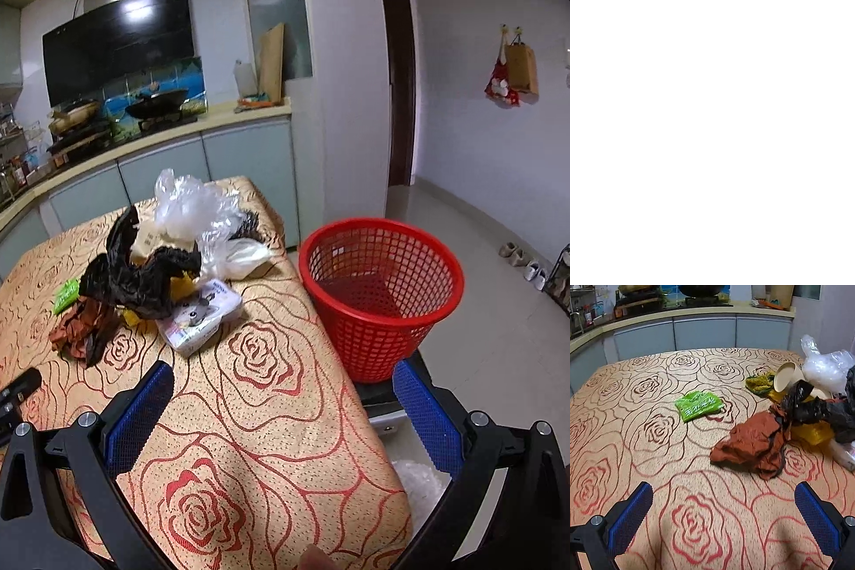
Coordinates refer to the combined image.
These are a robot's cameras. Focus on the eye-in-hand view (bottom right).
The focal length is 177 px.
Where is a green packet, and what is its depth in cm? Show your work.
Position in the image: (698, 406)
Opposite edges: (678, 410), (719, 398)
Apparent span = sqrt((719 - 678)^2 + (410 - 398)^2) = 43 px
True span: about 6.4 cm
Distance from the camera = focal length * true span / apparent span = 177 * 6.4 / 43 = 26.3 cm
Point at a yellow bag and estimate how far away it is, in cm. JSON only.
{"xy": [814, 431], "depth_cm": 19.0}
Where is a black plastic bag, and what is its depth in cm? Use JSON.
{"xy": [828, 411], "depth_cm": 16.2}
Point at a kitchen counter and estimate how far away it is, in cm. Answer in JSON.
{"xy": [694, 311], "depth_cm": 79.2}
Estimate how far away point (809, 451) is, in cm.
21.0
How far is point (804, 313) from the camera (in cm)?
77.2
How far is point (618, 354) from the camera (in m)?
0.843
